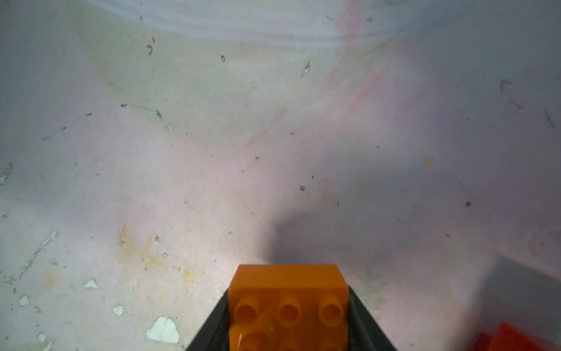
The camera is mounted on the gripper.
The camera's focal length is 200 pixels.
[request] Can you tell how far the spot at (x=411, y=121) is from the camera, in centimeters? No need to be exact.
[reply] Approximately 11 cm
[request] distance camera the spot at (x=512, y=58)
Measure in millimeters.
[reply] Approximately 105 mm
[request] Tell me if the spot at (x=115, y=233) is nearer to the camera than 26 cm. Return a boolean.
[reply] True
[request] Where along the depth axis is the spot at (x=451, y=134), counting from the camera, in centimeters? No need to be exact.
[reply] Approximately 11 cm
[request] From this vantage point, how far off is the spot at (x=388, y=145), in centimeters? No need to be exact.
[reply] Approximately 11 cm
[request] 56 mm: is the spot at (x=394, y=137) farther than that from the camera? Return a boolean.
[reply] True
